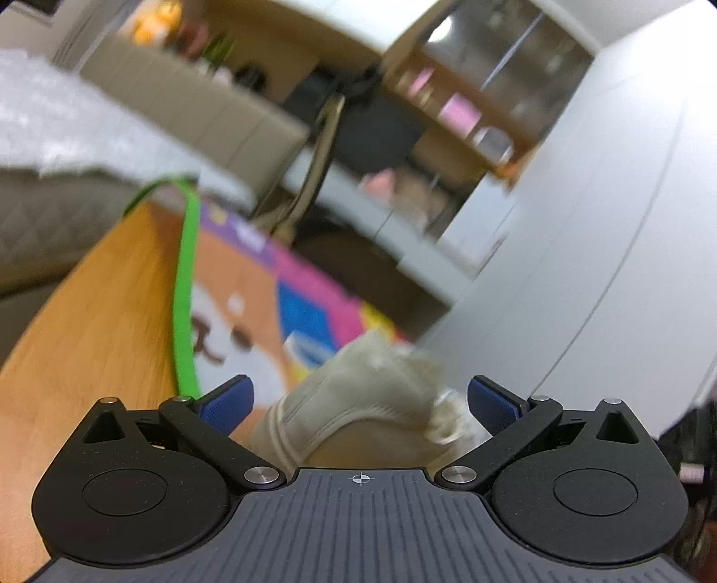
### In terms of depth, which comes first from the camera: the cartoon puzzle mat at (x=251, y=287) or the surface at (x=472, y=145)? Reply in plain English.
The cartoon puzzle mat at (x=251, y=287) sits closer.

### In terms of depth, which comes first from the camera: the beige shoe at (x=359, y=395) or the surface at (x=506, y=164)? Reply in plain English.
The beige shoe at (x=359, y=395) sits closer.

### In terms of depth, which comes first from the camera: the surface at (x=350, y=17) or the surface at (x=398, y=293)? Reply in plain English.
The surface at (x=350, y=17) sits closer.

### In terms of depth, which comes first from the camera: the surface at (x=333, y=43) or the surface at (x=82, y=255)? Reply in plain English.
The surface at (x=82, y=255) sits closer.

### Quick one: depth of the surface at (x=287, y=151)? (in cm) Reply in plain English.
Close to 119.5 centimeters.

